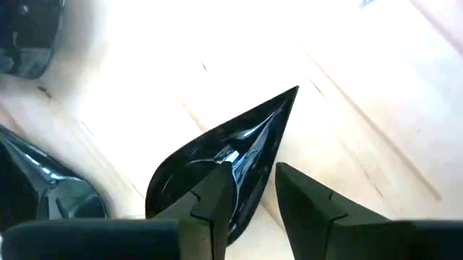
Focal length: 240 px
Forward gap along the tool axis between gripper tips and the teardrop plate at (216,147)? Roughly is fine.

1 cm

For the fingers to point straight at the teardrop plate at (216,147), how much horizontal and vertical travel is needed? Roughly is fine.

left 2 cm, up 1 cm

